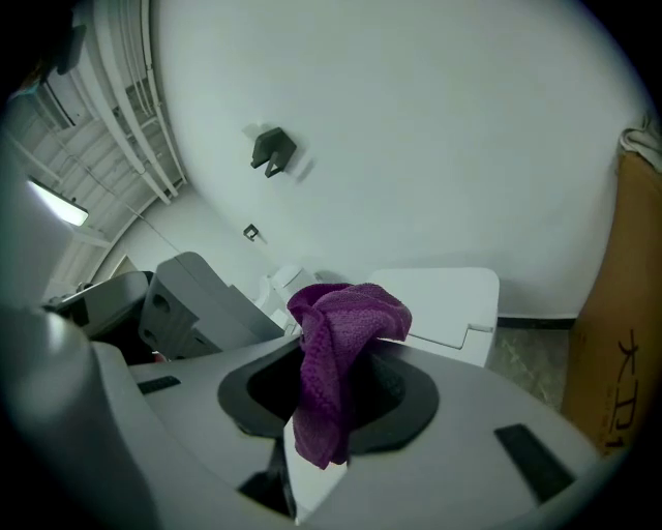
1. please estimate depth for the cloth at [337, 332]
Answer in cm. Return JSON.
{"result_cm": 9.5}
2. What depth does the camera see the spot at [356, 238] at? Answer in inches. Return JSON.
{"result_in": 25.9}
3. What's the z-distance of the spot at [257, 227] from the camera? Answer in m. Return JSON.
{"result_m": 1.371}
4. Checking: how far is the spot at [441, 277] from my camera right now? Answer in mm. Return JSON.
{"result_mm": 348}
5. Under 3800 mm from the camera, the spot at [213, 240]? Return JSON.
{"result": true}
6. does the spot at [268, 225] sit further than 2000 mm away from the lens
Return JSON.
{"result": false}
